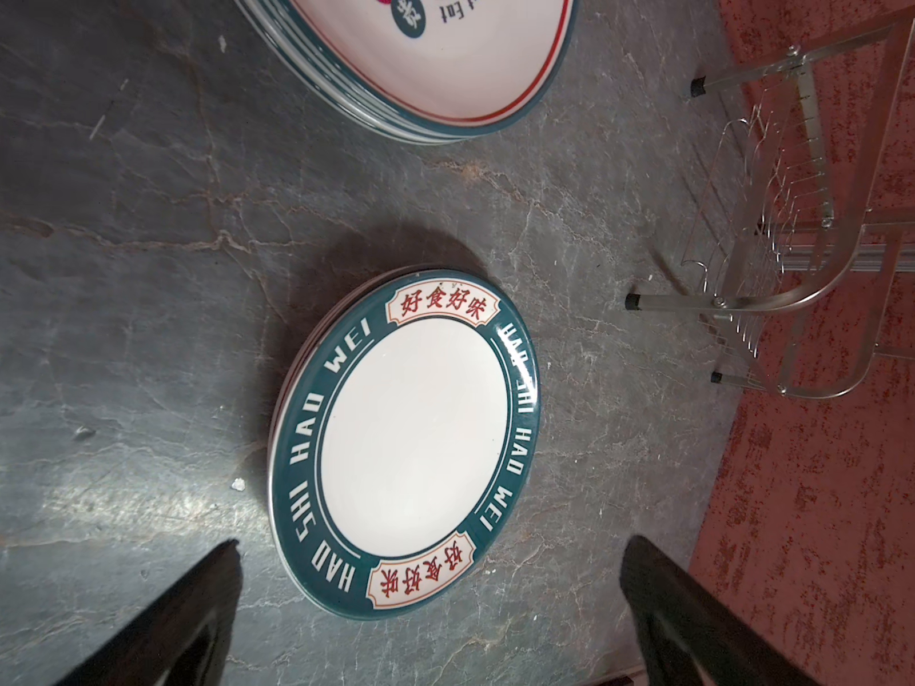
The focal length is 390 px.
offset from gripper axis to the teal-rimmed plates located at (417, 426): left 0.4 in; down 2.6 in
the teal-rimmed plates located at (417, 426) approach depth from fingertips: 5.2 in
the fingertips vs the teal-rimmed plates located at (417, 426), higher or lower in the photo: lower
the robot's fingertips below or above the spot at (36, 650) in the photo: above
